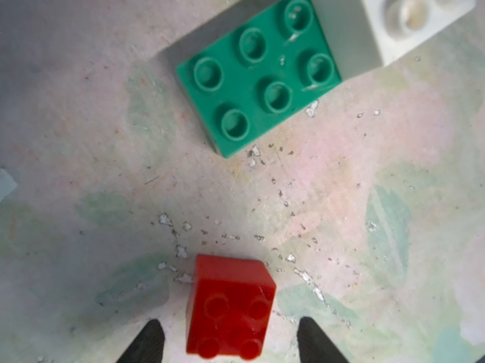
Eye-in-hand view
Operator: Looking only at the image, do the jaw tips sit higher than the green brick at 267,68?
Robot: Nope.
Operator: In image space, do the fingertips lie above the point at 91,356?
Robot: Yep.
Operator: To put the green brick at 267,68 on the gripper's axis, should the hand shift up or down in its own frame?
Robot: Move the gripper up.
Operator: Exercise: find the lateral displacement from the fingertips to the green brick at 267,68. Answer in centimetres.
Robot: About 1.2 centimetres right, I think.
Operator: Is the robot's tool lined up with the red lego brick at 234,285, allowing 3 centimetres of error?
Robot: yep
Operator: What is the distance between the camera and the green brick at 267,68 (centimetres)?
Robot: Close to 7.6 centimetres.
